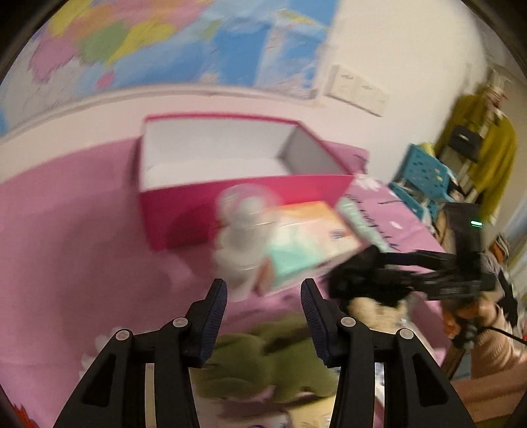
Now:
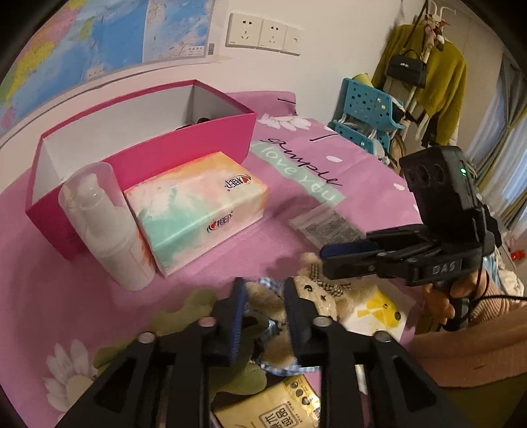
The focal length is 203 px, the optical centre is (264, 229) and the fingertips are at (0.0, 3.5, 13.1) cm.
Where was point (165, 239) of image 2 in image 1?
[285, 268]
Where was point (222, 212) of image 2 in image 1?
[329, 257]
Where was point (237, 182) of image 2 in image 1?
[341, 235]
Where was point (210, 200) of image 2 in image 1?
[323, 246]
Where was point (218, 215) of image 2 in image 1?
[326, 259]
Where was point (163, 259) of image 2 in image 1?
[277, 284]
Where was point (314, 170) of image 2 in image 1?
[380, 233]
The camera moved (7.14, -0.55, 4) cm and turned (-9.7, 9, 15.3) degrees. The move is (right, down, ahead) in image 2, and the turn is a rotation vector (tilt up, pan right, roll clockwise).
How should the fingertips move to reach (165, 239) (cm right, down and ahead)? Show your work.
In image 1: (285, 268)
Lens distortion: too large to triangulate
Depth: about 13.9 cm
Right of the camera: about -7.4 cm
Down from the camera: about 0.8 cm
Offset = (right, down, depth) - fingertips = (-7.4, 0.8, 13.9) - (0.0, 3.5, 13.1) = (-7.4, -2.7, 0.8) cm
Would the fingertips close on that exact spot? no
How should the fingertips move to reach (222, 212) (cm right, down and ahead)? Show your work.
In image 1: (329, 257)
Lens distortion: small
With the camera's turn undone = (329, 257) rotated by (9.7, -9, -15.3) degrees = (296, 209)
Disparity in x = 296 - 222 = 74 px
Pixels from centre = 296 - 264 = 32 px
Depth = (focal length * move right - pixels from centre * move ahead) / disparity = (203 * 7.14 - 32 * 4) / 74 = (1449.42 - 128) / 74 = 1321.42 / 74 = 17.9 cm
Right of the camera = (x - centre x) * depth / focal length = (222 - 264) * 17.9 / 203 = -3.7 cm
Down from the camera = (y - centre y) * depth / focal length = (212 - 229) * 17.9 / 203 = -1.5 cm
Offset = (right, down, depth) - fingertips = (-3.7, -1.5, 17.9) - (0.0, 3.5, 13.1) = (-3.7, -5.0, 4.8) cm
Would the fingertips close on that exact spot? no
